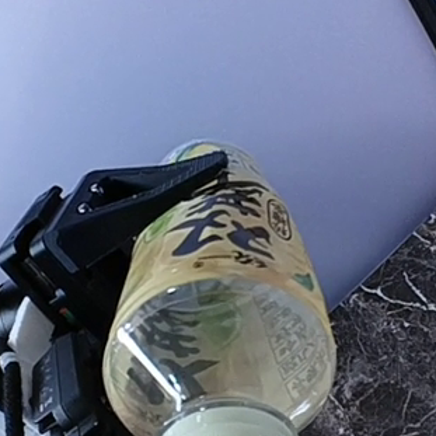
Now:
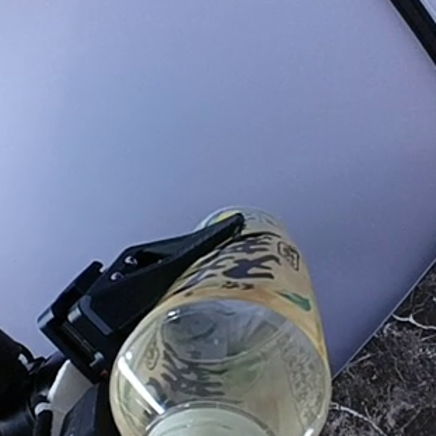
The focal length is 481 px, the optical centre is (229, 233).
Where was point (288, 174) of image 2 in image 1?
[266, 131]
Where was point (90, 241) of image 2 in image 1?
[58, 182]
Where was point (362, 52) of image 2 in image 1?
[355, 17]
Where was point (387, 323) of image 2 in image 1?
[354, 293]
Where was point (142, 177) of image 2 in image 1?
[116, 121]
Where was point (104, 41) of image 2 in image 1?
out of view
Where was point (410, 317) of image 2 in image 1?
[377, 289]
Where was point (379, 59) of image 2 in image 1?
[371, 26]
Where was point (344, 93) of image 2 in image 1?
[332, 55]
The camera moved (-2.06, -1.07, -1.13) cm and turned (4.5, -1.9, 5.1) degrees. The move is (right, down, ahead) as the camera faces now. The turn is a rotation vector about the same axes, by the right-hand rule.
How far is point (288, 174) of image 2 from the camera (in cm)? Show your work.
Same point in image 1: (266, 131)
Lens distortion: small
Without the rotation = (266, 131) rotated by (-4.5, 1.9, -5.1) degrees = (274, 166)
Disparity in x = 274 - 288 = -14 px
Pixels from centre = 274 - 229 = 45 px
Depth = (focal length · move right - pixels from centre · move ahead) / disparity = (481 · (-2.06) - 45 · (-1.13)) / (-14) = (-990.86 - (-50.85)) / (-14) = -940.01 / (-14) = 67.1 cm
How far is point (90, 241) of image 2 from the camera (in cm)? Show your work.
Same point in image 1: (58, 182)
Lens distortion: too large to triangulate
Depth ≈ 60.1 cm
